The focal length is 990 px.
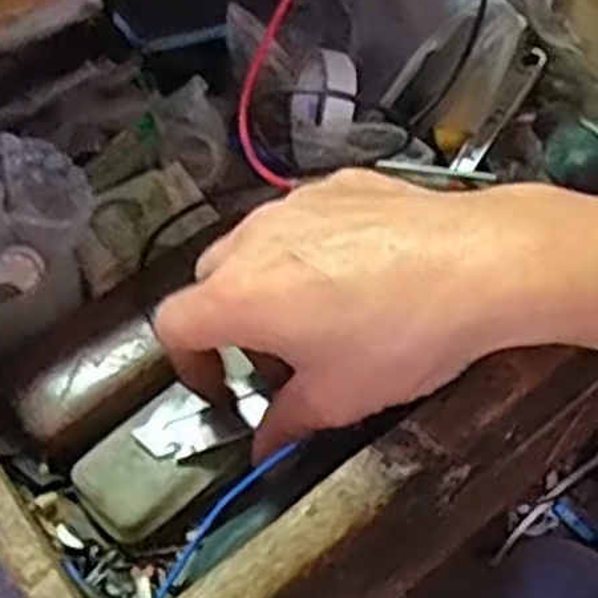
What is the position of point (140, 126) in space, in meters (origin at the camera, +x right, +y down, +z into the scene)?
(-0.082, -0.089, 0.508)

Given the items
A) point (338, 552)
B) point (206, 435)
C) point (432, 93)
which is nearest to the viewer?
point (338, 552)

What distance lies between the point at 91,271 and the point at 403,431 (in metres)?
0.208

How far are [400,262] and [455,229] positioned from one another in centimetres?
2.1

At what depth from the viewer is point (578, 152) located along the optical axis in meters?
0.438

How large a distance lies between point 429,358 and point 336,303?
35 millimetres

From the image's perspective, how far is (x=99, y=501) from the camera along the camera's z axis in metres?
0.414

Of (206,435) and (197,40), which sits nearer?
(206,435)

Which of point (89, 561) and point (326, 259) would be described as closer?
point (326, 259)

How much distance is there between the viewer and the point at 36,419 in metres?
0.435

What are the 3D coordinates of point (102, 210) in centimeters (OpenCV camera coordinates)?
(-10.0, -4.5, 50.5)

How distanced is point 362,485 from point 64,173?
0.206 m

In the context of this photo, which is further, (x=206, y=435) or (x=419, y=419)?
(x=206, y=435)

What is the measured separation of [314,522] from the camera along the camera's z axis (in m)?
0.330

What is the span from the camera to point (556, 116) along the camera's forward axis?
1.638 ft

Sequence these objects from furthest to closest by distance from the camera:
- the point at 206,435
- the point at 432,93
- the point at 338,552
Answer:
1. the point at 432,93
2. the point at 206,435
3. the point at 338,552

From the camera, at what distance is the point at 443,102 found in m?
0.515

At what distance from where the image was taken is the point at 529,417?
38.7 cm

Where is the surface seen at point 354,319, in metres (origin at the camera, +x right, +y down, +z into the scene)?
(0.018, 0.006, 0.322)

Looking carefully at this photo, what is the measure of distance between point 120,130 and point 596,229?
0.913 feet

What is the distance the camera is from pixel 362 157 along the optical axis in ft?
1.642

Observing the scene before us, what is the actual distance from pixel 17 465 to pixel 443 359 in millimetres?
215

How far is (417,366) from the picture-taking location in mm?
322
